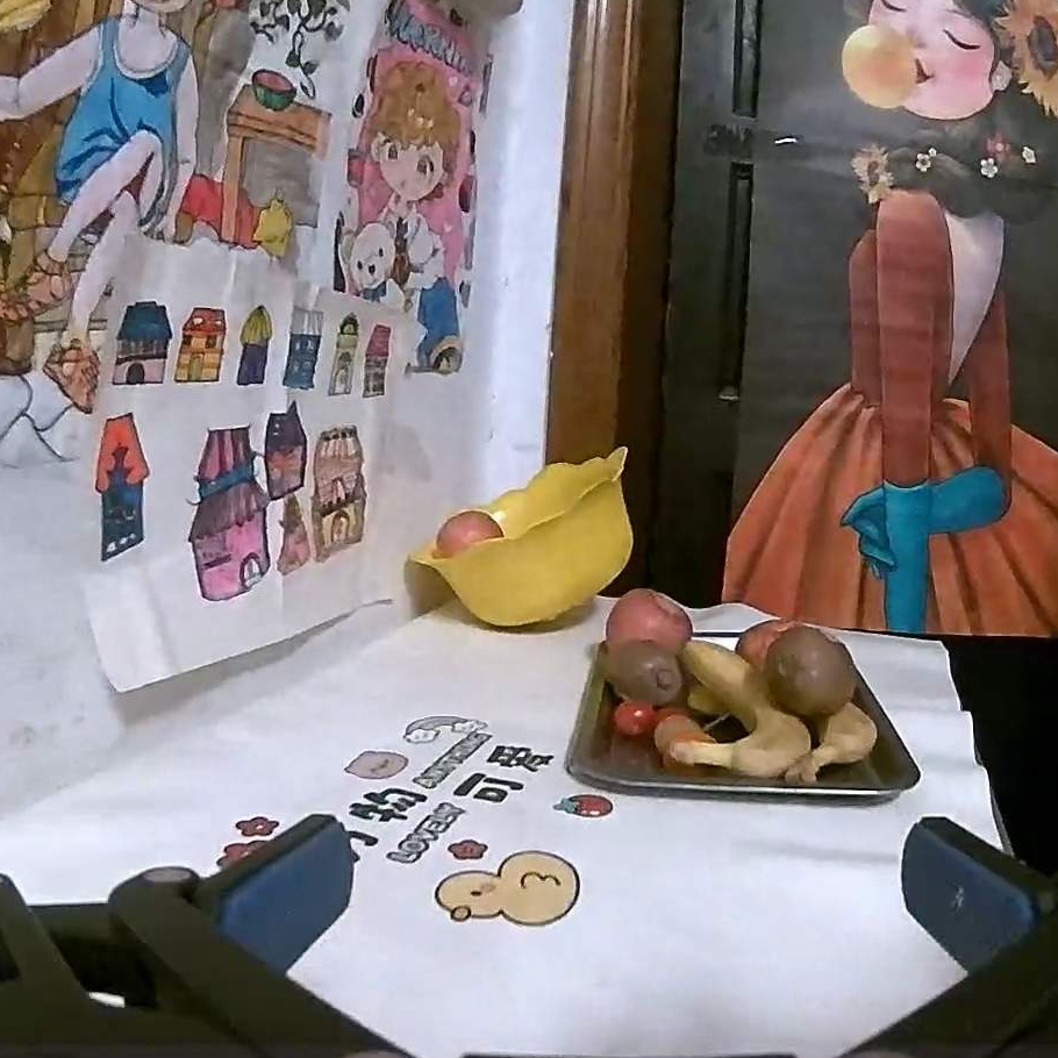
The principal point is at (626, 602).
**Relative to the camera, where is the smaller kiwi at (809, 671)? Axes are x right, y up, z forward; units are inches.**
[4.3, -1.3, 19.8]

